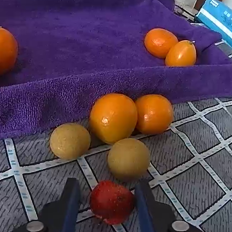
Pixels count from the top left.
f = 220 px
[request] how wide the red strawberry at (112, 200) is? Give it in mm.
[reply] ~24 millimeters
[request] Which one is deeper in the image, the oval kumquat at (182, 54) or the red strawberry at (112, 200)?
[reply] The oval kumquat
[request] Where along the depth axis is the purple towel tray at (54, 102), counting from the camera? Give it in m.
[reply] ~0.135 meters
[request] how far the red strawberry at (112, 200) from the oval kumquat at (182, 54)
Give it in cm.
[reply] ~16.7 centimeters
